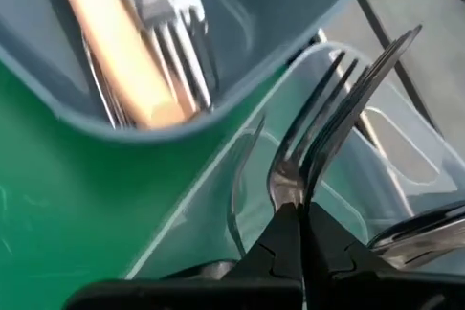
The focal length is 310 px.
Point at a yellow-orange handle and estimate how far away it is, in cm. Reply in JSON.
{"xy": [134, 77], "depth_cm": 12.1}
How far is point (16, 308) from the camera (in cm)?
12.8
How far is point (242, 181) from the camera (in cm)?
18.2
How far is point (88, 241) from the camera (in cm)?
14.3
